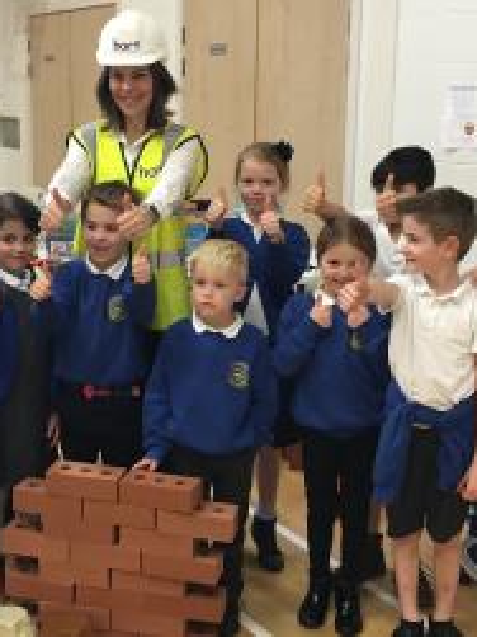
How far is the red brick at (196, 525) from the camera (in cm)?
263.3
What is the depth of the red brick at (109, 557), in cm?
273.4
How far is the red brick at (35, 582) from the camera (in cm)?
279.9
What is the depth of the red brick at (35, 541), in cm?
277.9
